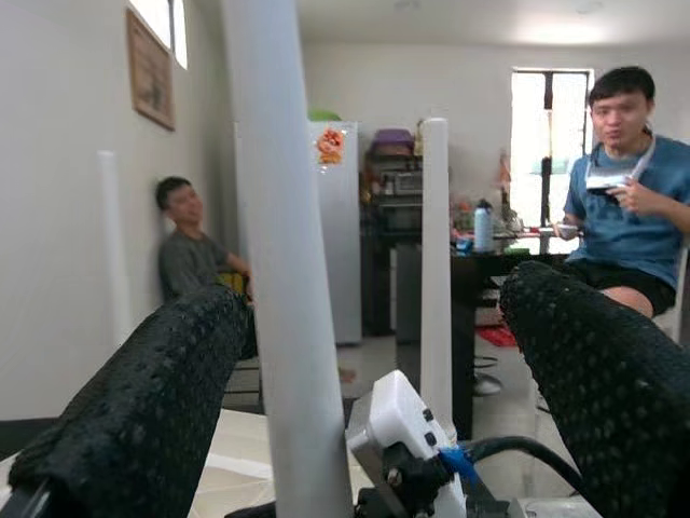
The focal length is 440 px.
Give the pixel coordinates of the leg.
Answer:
[286,271]

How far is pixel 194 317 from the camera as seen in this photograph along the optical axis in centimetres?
7.8

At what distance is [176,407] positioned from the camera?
0.214ft

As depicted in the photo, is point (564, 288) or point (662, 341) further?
point (564, 288)

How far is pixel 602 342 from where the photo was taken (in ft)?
0.225

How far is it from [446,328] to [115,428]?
0.555 metres

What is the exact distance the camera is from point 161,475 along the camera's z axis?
6.1 centimetres

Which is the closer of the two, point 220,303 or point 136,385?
point 136,385

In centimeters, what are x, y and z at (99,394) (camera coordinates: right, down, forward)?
(-3.4, 1.9, 6.0)

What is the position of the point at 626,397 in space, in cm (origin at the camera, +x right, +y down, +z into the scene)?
(4.0, 2.0, 6.3)

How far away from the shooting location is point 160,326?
0.074 m

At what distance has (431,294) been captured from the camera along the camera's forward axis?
583 millimetres

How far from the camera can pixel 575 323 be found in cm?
7.5

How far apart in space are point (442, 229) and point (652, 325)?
0.507 metres

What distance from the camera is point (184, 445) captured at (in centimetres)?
6.7

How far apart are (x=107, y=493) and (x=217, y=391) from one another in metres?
0.028

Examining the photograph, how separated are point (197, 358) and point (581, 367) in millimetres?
64
